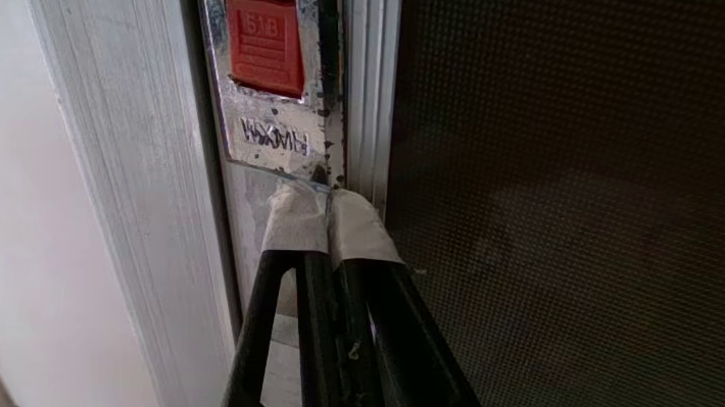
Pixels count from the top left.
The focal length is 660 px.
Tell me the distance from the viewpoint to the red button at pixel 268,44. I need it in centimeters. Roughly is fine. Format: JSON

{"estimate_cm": 10}

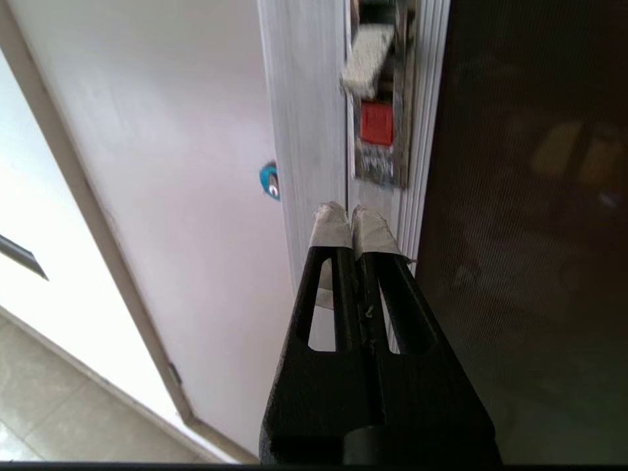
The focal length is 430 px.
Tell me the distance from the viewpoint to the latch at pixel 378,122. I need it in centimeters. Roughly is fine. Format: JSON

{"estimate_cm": 17}

